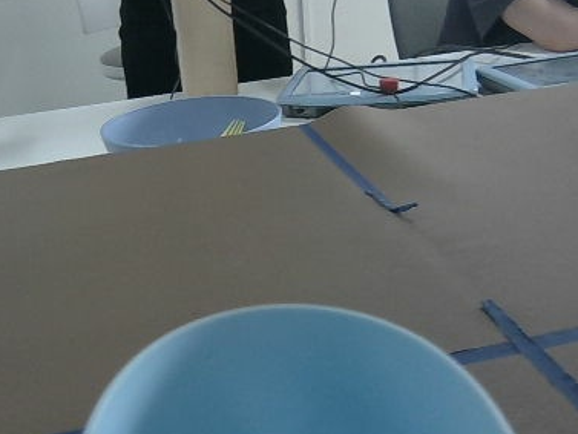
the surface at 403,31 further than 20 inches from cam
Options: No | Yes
Yes

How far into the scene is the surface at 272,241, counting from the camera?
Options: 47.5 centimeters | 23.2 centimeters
47.5 centimeters

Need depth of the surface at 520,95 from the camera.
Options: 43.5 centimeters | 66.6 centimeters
66.6 centimeters

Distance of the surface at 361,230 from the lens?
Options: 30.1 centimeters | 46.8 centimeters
46.8 centimeters

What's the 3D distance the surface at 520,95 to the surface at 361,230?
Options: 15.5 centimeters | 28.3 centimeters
28.3 centimeters

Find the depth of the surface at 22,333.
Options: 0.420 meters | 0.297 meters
0.420 meters

